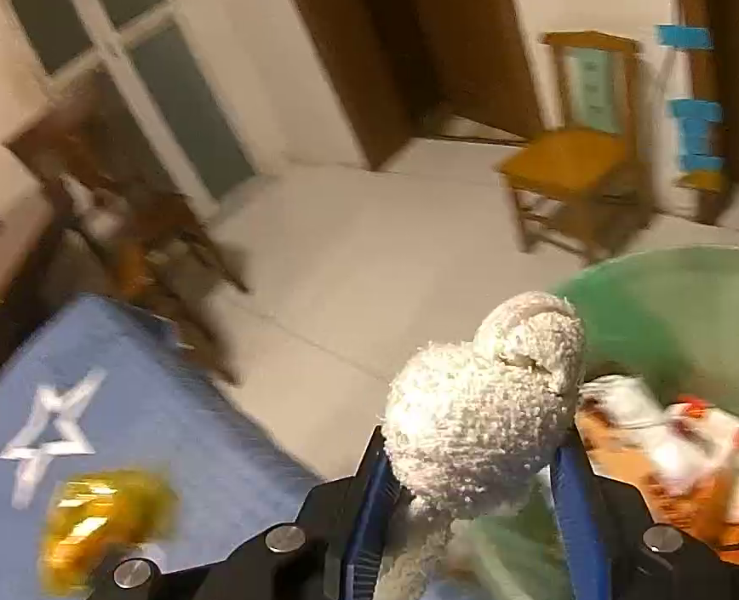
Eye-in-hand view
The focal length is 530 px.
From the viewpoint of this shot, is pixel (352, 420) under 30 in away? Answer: No
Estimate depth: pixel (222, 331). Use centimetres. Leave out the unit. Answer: 161.5
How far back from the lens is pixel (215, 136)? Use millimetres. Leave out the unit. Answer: 2135
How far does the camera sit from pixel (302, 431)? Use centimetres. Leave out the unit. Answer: 118.9
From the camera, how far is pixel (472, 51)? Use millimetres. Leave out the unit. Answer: 1685
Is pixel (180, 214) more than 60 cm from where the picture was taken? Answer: Yes
